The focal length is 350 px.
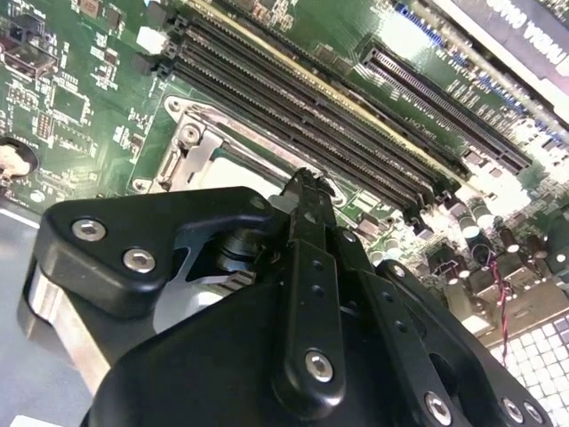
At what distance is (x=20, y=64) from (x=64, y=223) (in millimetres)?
120

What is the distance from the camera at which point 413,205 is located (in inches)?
7.03

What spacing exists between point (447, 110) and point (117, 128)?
15.3 centimetres

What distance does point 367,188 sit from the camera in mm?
177

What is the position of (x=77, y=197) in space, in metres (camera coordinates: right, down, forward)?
(-0.122, -0.009, 0.208)

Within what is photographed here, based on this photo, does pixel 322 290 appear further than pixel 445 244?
No

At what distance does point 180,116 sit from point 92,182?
0.247ft

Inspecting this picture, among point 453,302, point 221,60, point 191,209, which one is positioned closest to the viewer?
point 191,209

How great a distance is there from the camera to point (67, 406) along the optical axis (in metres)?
0.170

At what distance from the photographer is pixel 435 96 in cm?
13.8

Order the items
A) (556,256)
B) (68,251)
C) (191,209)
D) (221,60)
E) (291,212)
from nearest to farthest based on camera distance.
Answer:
(68,251), (191,209), (291,212), (221,60), (556,256)

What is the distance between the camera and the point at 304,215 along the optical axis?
122 millimetres

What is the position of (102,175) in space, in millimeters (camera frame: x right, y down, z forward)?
(-100, -20, 196)

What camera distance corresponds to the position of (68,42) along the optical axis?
0.151m

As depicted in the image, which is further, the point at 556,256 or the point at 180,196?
the point at 556,256

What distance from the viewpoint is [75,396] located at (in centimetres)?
17.4

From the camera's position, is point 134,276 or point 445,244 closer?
point 134,276

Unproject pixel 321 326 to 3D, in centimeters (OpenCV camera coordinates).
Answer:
(0.8, 2.3, 7.2)

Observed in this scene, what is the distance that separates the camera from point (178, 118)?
6.54 inches

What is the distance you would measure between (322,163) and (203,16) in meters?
0.082

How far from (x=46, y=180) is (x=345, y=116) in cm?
17.2

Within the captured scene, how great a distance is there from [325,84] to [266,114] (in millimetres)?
29

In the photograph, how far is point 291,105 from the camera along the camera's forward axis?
15.6 cm
